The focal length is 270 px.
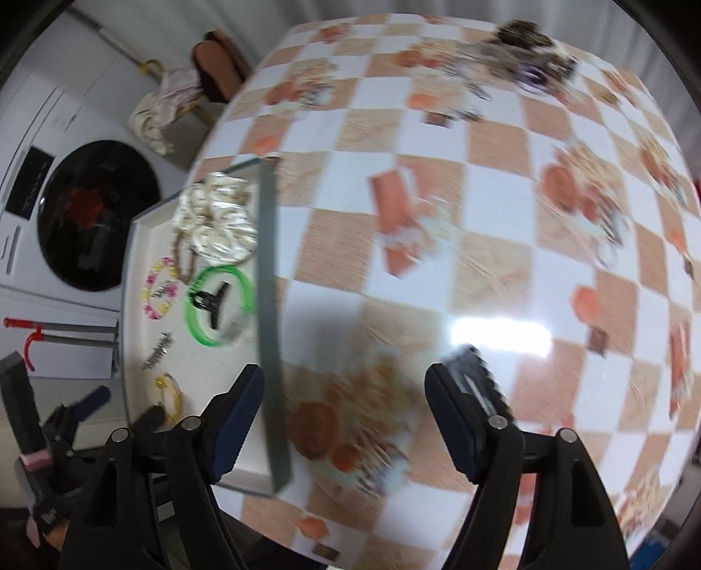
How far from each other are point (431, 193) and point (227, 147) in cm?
25.7

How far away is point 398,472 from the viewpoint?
175 mm

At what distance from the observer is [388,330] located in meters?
0.197

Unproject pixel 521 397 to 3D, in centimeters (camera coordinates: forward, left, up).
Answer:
(15.9, -13.1, -7.2)

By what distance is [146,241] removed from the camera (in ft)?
0.948

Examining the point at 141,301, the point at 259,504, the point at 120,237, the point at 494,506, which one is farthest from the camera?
the point at 120,237

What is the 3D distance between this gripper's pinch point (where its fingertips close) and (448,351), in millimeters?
91

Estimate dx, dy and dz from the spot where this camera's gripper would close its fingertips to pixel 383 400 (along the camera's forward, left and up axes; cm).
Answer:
(6.0, -2.8, -3.8)

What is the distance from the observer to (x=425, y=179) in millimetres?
207

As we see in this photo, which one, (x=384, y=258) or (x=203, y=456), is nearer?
(x=203, y=456)

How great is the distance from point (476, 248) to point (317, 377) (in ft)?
0.522

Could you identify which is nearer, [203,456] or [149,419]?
[203,456]

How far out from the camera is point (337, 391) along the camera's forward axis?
0.200 m

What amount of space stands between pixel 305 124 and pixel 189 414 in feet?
1.111

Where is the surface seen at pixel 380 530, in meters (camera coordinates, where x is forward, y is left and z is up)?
(0.167, -0.031, -0.198)

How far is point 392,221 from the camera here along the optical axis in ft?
0.686

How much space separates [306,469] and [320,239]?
0.198 metres

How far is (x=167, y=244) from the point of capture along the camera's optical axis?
0.907 ft

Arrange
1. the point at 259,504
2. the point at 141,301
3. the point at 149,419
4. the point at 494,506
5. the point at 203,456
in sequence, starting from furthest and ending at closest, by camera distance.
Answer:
1. the point at 141,301
2. the point at 259,504
3. the point at 149,419
4. the point at 203,456
5. the point at 494,506

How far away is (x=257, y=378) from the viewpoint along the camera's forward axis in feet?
0.353

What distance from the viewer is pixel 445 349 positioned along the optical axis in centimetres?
18.3

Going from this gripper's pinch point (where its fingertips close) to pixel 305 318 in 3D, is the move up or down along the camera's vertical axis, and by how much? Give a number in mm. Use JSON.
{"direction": "up", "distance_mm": 21}

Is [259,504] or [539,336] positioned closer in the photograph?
[539,336]

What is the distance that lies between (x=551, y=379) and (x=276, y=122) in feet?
1.246

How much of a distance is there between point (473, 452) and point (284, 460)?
0.575ft

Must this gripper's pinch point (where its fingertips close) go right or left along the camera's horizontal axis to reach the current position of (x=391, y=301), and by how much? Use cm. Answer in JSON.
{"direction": "right", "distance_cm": 3.4}

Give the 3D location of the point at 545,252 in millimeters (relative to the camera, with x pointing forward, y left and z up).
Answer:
(169, -161, 38)
